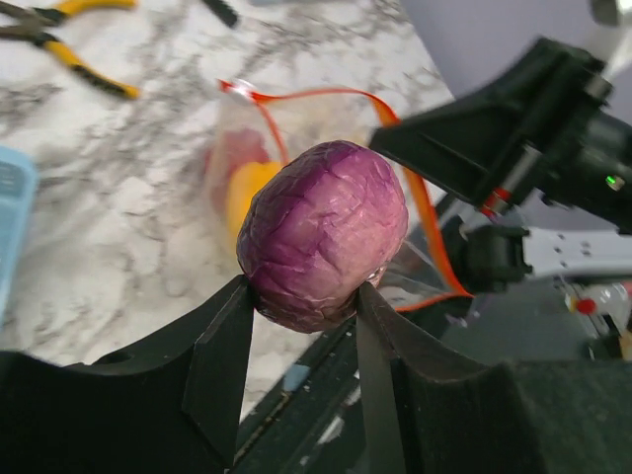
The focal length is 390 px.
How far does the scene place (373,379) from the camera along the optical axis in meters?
0.10

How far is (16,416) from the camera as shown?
3.9 centimetres

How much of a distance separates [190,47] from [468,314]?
557mm

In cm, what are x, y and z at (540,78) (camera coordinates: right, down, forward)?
(12.7, -9.3, 21.9)

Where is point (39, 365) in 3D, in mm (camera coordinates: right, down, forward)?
(-30, 13, 41)

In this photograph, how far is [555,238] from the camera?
0.47 meters

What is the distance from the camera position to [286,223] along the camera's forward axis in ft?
0.40

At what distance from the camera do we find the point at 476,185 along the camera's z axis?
26.1cm

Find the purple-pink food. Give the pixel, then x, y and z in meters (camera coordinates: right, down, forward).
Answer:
(324, 235), at (0.002, -0.002, 0.123)

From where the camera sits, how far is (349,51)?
0.58 m

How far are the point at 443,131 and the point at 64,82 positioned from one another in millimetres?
360

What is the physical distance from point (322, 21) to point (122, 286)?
459 mm

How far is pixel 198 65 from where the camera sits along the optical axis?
45.0 cm

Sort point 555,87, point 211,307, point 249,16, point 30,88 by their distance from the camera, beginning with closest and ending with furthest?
point 211,307 < point 555,87 < point 30,88 < point 249,16

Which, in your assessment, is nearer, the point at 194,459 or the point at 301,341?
the point at 194,459

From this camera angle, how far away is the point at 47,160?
1.165ft

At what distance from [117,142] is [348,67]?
35.1 centimetres

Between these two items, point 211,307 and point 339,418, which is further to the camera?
point 339,418

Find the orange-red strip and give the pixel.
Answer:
[296,95]
